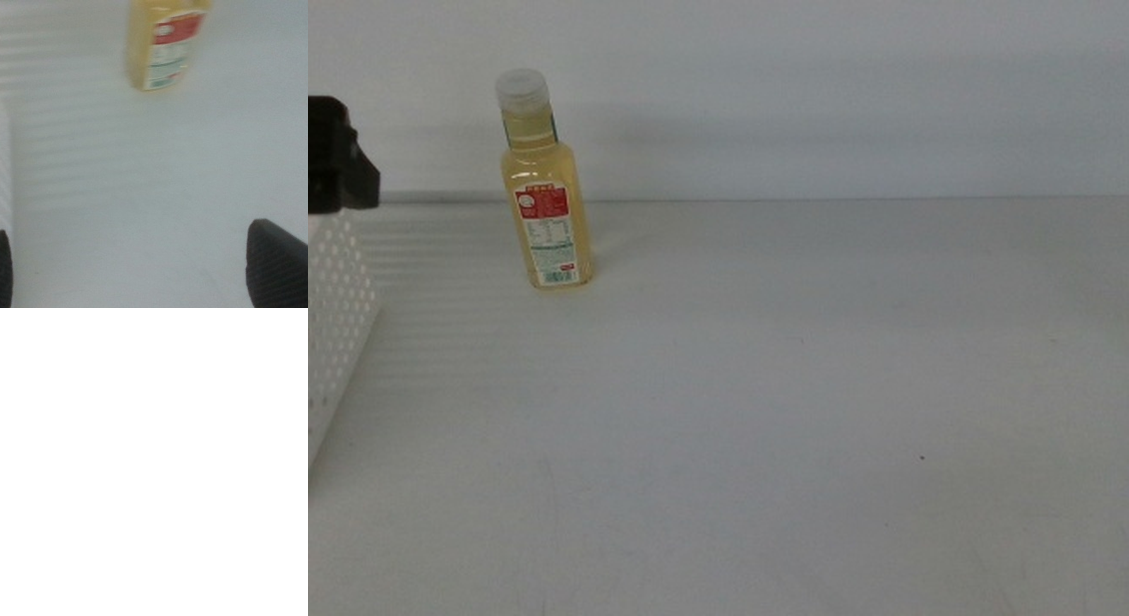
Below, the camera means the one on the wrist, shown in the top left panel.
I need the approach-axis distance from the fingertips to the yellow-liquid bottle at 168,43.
10.1 in

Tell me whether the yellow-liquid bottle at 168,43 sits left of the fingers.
no

